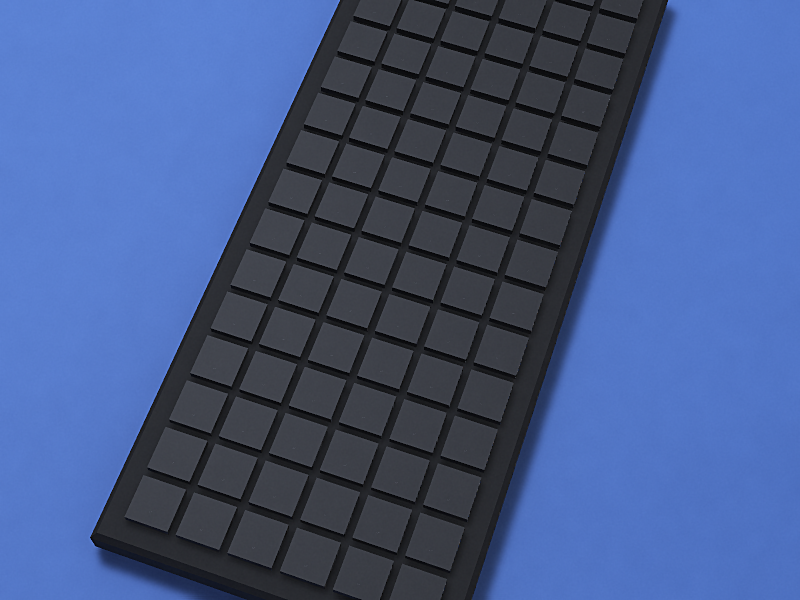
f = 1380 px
Prompt: What depth does the camera see the keyboard seen at 387,304 at?
1. 361 millimeters 2. 509 millimeters
Response: 2

Prompt: Taking depth into account, what's the distance between the keyboard seen at 387,304 and the point at 384,178?
1. 25 millimeters 2. 117 millimeters 3. 55 millimeters
Response: 3

Prompt: depth of the point at 221,273
1. 518 millimeters 2. 766 millimeters 3. 1134 millimeters 4. 1677 millimeters
Response: 1

Prompt: Report the depth value at the point at 479,305.
1. 360 millimeters 2. 509 millimeters 3. 721 millimeters 4. 254 millimeters
Response: 2

Prompt: does the camera sit more than 300 millimeters from the point at 491,556
1. Yes 2. No
Response: 1

Prompt: Please verify whether the lens is less than 300 millimeters from the point at 384,178.
1. Yes 2. No
Response: 2

Prompt: Estimate, in the real 3D scene, the distance from the point at 491,556 to the point at 415,241.
1. 213 millimeters 2. 373 millimeters 3. 121 millimeters
Response: 3

Prompt: From where this photo was taken, how far away is the point at 651,433?
1. 505 millimeters 2. 320 millimeters
Response: 1

